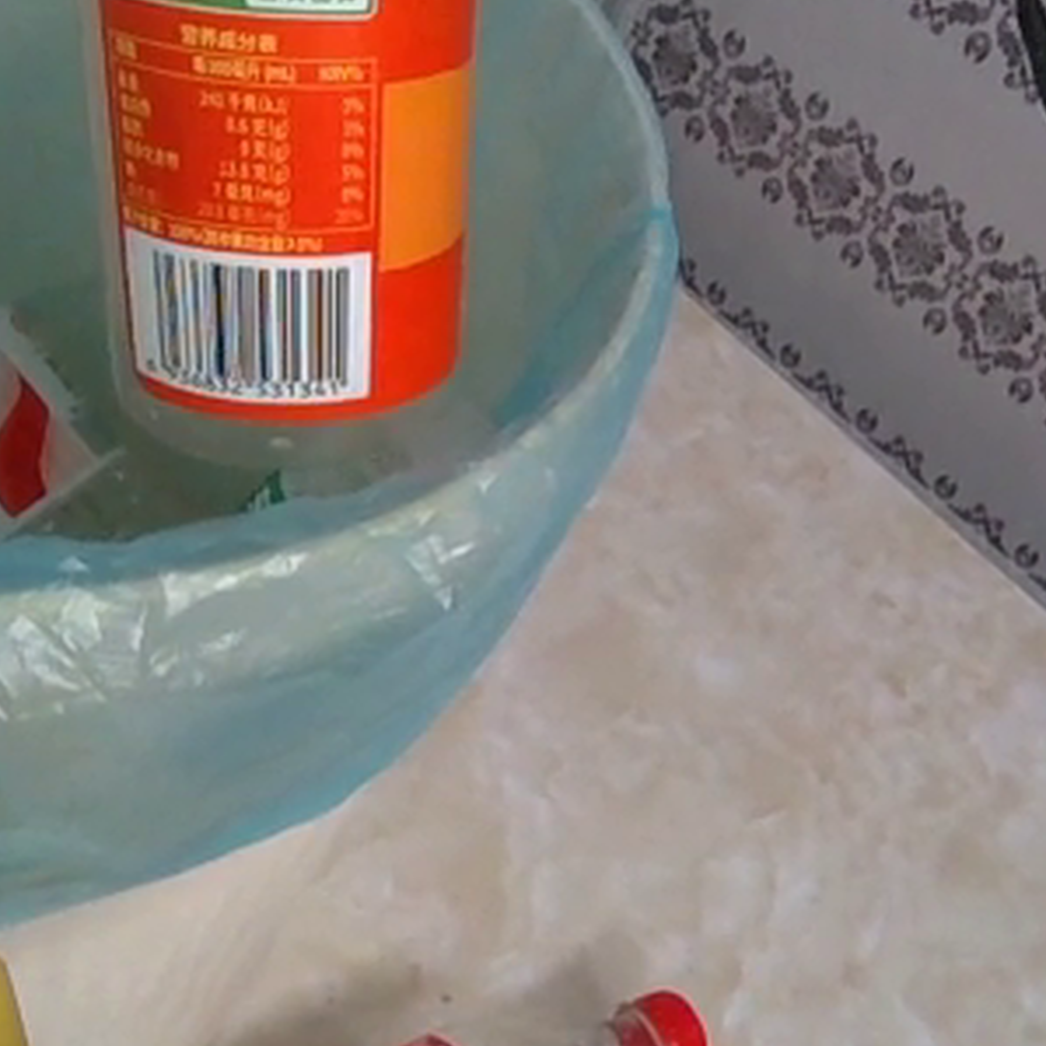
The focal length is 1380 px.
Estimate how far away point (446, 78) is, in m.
0.196
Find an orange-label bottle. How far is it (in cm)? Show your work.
Pixel: (285, 43)
Edge pixels: (114, 145), (467, 159)
Size in the image = sqrt((467 - 114)**2 + (159 - 145)**2) = 353 px
True size ~ 5.0 cm
Distance = focal length * true size / size in the image = 1380 * 5.0 / 353 = 19.5 cm
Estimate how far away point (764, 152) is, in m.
0.771
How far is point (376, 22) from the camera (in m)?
0.182
